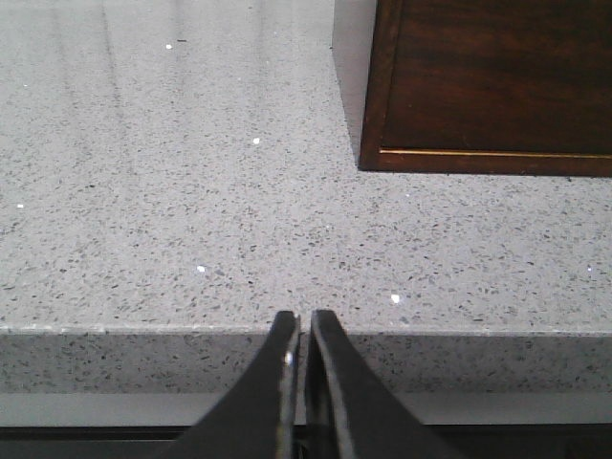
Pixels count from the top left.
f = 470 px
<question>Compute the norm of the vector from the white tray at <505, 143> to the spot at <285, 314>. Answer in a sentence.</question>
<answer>There isn't a white tray in this view.</answer>
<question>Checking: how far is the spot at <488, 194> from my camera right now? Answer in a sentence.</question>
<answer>The camera is 10.5 in from the spot at <488, 194>.</answer>
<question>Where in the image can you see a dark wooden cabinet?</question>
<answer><382, 115></answer>
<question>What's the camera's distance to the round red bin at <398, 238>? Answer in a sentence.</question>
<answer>This image doesn't seem to have a round red bin in it.</answer>
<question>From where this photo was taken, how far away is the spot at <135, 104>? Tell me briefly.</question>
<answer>Close to 14.1 in.</answer>
